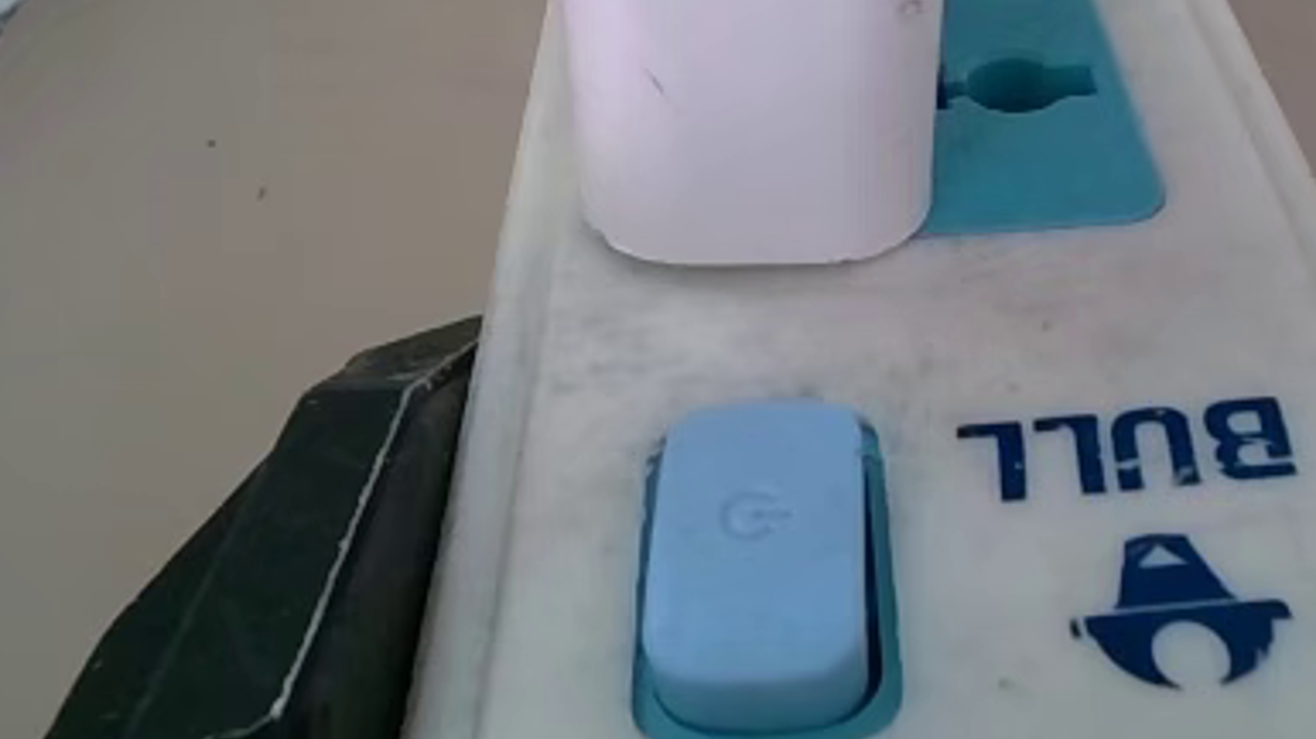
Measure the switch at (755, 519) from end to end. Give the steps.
Real span ~ 1.7 cm
Edges: (755, 402), (755, 733)
Span in pixels = 733 - 402 = 331 px
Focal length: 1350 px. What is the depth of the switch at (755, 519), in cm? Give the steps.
Depth = focal length * real span / span in pixels = 1350 * 1.7 / 331 = 6.9 cm
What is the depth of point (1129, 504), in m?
0.072
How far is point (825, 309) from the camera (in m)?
0.083
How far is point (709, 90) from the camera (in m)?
0.079
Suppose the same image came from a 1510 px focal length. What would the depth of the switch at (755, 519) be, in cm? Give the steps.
Depth = focal length * real span / span in pixels = 1510 * 1.7 / 331 = 7.8 cm
